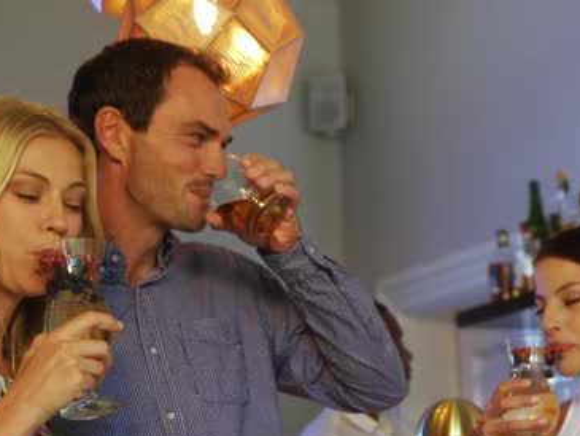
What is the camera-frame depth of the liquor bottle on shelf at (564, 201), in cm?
367.0
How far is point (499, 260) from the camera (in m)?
3.771
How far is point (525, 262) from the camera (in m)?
3.708
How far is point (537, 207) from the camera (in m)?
3.924
